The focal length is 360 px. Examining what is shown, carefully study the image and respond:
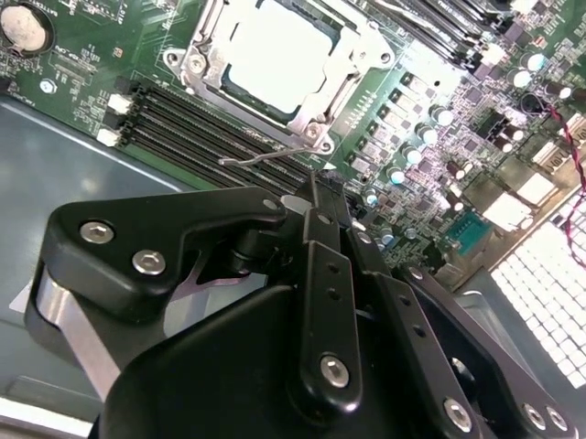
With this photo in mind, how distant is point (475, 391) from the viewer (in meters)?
0.089

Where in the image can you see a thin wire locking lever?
(261,158)

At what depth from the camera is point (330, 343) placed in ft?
0.228

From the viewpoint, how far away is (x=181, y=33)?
0.589 ft

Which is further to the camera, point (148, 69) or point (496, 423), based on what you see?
point (148, 69)

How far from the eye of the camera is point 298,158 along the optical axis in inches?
8.43

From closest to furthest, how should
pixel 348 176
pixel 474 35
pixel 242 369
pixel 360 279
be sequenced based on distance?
pixel 242 369 < pixel 360 279 < pixel 474 35 < pixel 348 176

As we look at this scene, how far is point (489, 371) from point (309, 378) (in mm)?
55

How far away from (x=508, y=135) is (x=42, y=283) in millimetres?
221

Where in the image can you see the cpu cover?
[319, 105]

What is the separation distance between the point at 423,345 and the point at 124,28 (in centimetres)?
19.3

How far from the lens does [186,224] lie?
87 mm

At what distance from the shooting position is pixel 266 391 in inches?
2.46

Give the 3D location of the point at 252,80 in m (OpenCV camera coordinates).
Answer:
(-0.020, -0.070, 0.184)

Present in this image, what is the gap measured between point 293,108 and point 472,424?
0.162 metres

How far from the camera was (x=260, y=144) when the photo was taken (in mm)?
207

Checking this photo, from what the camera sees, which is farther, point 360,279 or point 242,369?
point 360,279

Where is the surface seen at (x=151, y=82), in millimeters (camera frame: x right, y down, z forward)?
(-74, -71, 190)

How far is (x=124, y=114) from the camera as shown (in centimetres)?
18.7
